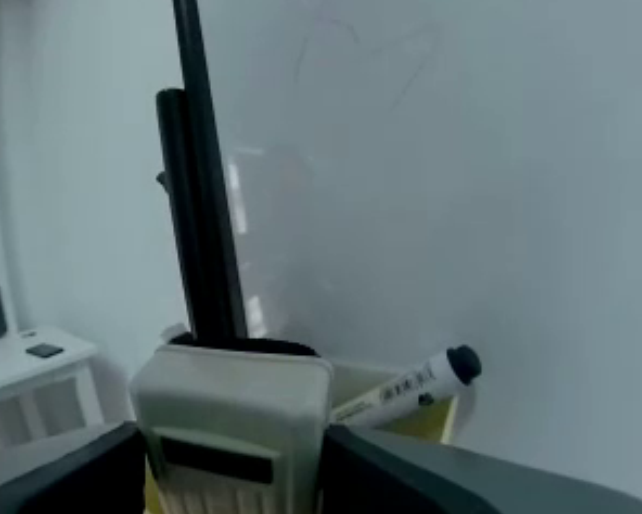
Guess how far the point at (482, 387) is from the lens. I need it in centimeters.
~12.9 cm
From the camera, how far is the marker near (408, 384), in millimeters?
~130 mm
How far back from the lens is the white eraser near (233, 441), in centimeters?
~7.0 cm
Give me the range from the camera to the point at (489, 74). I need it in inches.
~4.4 in
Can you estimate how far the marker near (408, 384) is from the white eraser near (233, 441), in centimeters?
~8.2 cm
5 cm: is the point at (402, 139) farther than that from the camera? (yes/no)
yes
